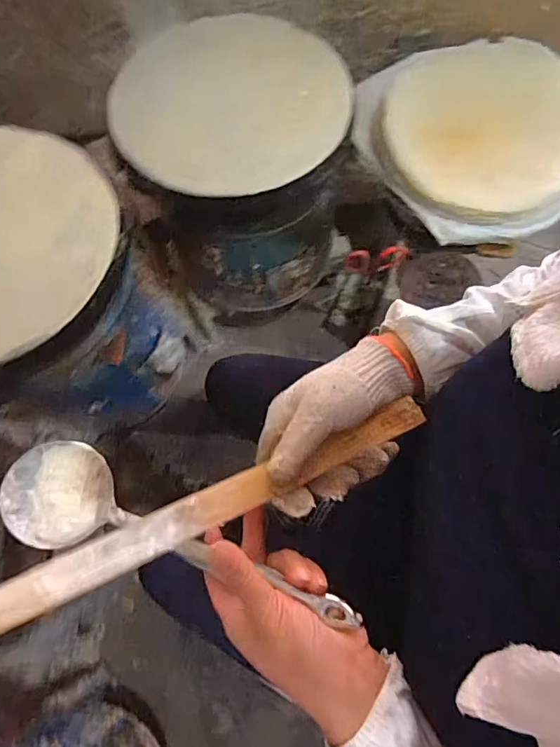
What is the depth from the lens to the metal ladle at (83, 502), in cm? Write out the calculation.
Edge pixels: (2, 524), (362, 620)
Actual size parallel to the image plane ≈ 31.0 cm
Size in the image = √((362 - 2)² + (620 - 524)²) = 373 px
Focal length ≈ 470 px
Depth = focal length × actual size / size in the image = 470 × 31.0 / 373 = 39.1 cm
